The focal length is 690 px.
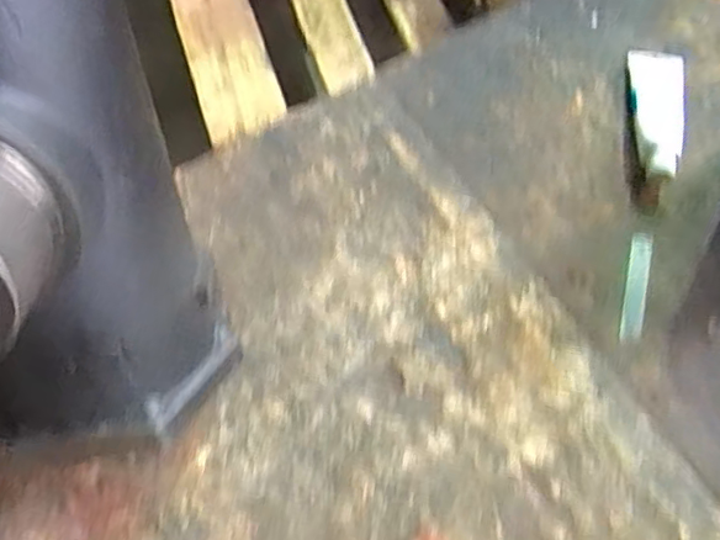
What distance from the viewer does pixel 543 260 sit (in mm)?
617

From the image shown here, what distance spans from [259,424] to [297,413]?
3.3 centimetres

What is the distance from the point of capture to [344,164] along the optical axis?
0.679 metres

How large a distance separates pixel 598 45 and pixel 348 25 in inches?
24.84

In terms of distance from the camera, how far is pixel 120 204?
16.58 inches

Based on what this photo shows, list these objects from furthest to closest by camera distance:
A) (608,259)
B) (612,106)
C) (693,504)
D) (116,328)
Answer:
(612,106)
(608,259)
(693,504)
(116,328)

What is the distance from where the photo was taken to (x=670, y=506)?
1.745ft

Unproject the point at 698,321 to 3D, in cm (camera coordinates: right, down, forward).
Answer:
(29.0, 4.4, 59.0)

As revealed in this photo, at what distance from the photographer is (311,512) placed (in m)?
0.544

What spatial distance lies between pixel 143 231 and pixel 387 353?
24.1 centimetres

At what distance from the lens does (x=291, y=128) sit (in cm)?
70.5

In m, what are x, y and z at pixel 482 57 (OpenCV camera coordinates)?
(0.126, -0.219, 0.710)

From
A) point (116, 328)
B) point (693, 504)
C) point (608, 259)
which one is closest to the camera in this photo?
point (116, 328)

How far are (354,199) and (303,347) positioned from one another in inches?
6.03

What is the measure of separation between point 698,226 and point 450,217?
22.0 cm

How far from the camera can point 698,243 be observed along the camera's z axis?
61.1 cm

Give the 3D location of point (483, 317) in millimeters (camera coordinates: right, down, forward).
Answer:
(108, 41, 599)

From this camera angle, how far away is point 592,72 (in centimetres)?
69.5

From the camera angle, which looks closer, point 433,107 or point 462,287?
point 462,287

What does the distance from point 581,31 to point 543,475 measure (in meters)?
0.448

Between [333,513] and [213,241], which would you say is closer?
[333,513]

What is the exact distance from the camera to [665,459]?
1.790 feet

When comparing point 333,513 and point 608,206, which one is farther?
point 608,206
